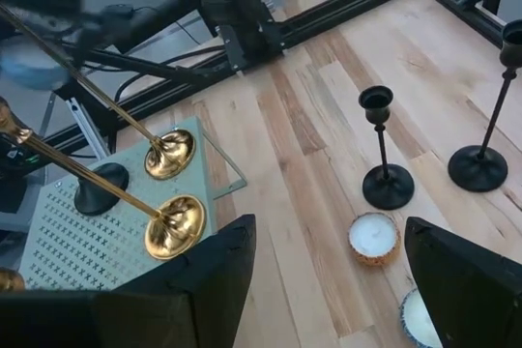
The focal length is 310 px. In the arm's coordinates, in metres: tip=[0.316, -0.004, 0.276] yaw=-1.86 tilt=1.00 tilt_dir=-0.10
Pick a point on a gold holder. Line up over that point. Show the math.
Gold holder: pixel (171, 151)
Spot straight below the gripper: (389, 338)
Error right in the picture ≈ -0.200 m
Error up in the picture ≈ 0.174 m
Picture right, in the arm's axes = (cos(yaw), sin(yaw)) = (cos(-1.86), sin(-1.86)) = (-0.285, -0.958)
Picture up, in the arm's axes = (-sin(yaw), cos(yaw)) = (0.958, -0.285)
Move = error right × picture right + error up × picture up = -0.200 × (-0.285, -0.958) + 0.174 × (0.958, -0.285) = (0.224, 0.142) m
Target = tip + move = (0.316, -0.004) + (0.224, 0.142) = (0.540, 0.138) m
Length of the move = √(0.224² + 0.142²) = 0.265 m
Already lined up (within 0.02 m)? 0.265 ≥ 0.02, so no
